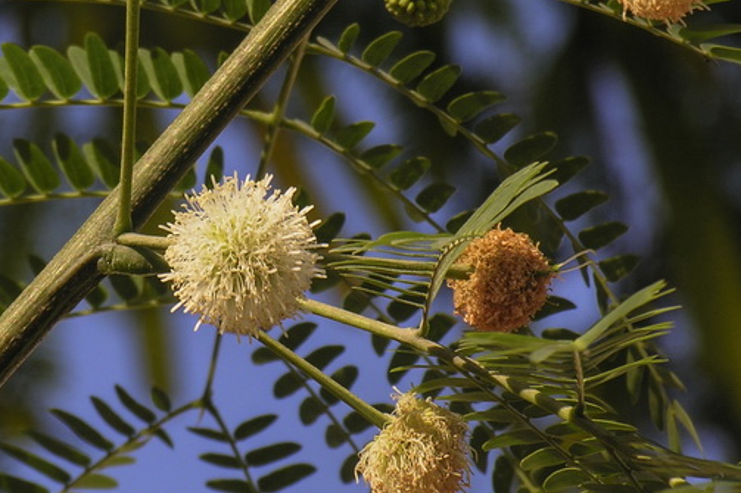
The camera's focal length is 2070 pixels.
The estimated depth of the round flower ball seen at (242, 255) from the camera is 23.7cm.
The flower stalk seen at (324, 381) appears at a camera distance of 24.0cm.
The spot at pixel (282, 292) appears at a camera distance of 23.7cm.
